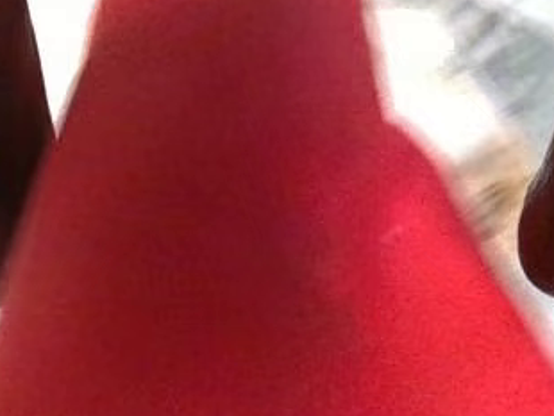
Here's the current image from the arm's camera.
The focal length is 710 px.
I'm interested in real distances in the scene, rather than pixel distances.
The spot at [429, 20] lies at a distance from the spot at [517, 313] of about 31.4 inches.
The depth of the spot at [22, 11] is 2.6 inches.
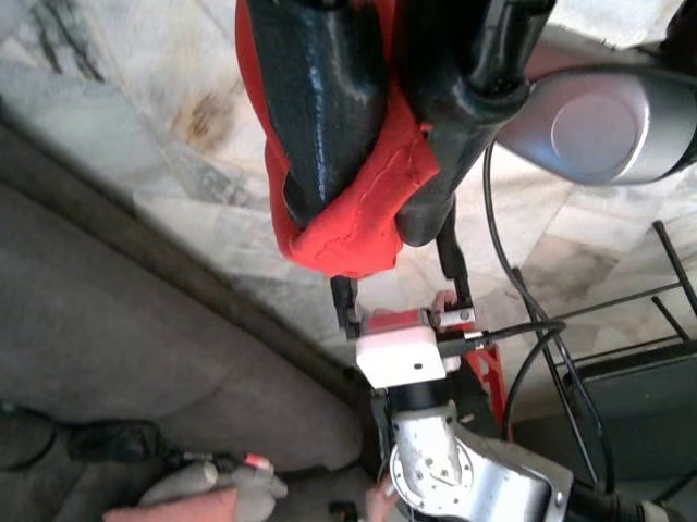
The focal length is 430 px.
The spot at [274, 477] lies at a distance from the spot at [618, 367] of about 40.7 inches.
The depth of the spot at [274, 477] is 53.3 inches.
